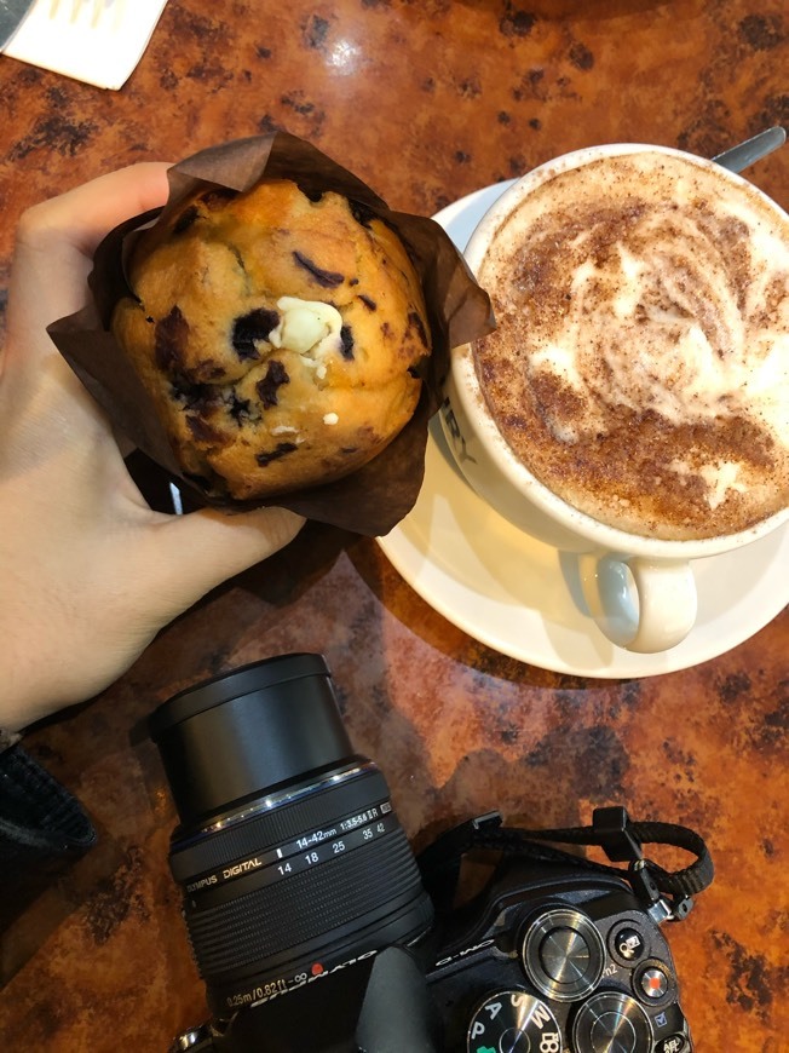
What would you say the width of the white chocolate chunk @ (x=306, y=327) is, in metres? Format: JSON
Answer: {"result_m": 0.013}
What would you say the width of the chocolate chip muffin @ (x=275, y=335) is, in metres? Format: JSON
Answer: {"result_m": 0.070}
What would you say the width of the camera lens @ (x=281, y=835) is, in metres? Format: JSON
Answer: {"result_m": 0.054}
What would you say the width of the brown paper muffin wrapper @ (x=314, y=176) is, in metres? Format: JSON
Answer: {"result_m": 0.084}
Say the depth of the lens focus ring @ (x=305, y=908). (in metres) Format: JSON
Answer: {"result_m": 0.275}
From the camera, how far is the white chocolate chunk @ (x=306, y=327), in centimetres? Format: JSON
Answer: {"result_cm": 24.7}
